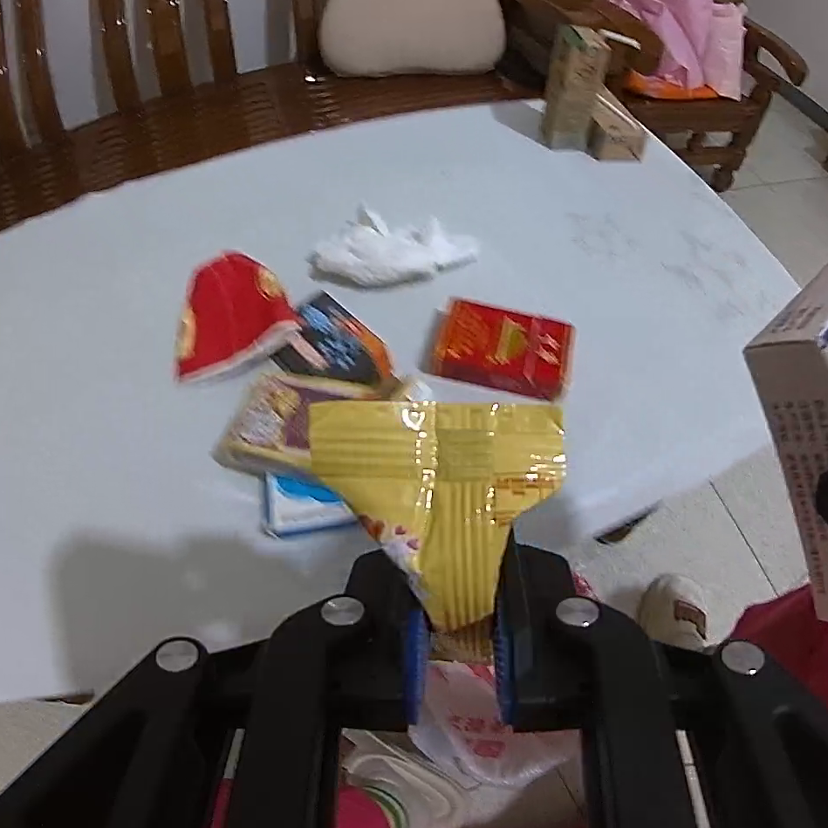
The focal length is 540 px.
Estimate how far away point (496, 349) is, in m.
0.357
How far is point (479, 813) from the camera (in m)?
0.576
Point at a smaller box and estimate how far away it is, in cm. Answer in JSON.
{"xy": [516, 352], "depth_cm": 35.7}
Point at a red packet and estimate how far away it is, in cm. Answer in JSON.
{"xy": [239, 317], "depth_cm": 35.1}
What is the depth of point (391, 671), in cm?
7.0
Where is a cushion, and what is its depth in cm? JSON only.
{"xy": [414, 5], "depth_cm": 99.2}
